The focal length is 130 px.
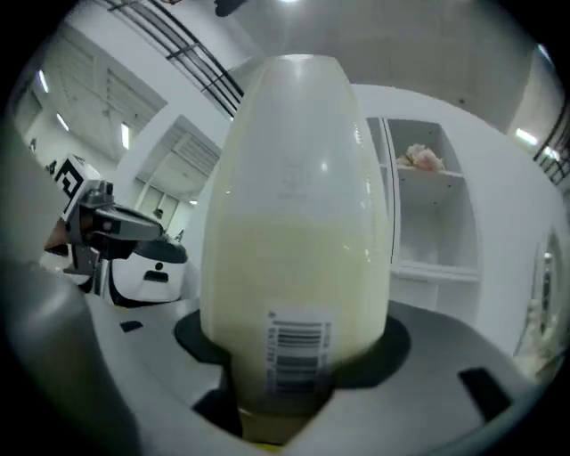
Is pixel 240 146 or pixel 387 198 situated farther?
pixel 387 198

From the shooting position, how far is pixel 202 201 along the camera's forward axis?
117.6 cm

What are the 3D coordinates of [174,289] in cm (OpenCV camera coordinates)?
(-77.5, 45.2, 71.1)

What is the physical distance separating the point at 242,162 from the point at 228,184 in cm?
1.5

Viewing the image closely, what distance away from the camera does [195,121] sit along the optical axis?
3.713 ft

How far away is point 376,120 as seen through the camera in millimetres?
427

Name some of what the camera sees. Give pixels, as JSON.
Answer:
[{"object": "barcode label", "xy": [294, 352]}]

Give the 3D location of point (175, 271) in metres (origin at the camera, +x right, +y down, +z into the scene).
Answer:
(-0.801, 0.339, 0.782)

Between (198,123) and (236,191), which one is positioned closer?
(236,191)

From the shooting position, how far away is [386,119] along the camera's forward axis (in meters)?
0.394

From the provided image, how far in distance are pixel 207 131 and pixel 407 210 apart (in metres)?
2.024

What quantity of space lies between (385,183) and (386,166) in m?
0.057

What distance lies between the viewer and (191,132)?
124.1cm

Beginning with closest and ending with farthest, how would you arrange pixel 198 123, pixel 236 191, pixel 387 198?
pixel 236 191
pixel 387 198
pixel 198 123

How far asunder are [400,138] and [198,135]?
1958 mm

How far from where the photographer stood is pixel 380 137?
0.413m

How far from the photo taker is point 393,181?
32.0cm

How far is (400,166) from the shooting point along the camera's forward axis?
32.2 cm
